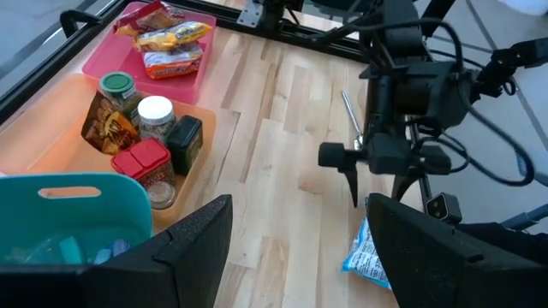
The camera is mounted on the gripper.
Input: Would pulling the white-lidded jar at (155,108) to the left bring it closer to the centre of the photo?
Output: no
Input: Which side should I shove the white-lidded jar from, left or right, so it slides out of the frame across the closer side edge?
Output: right
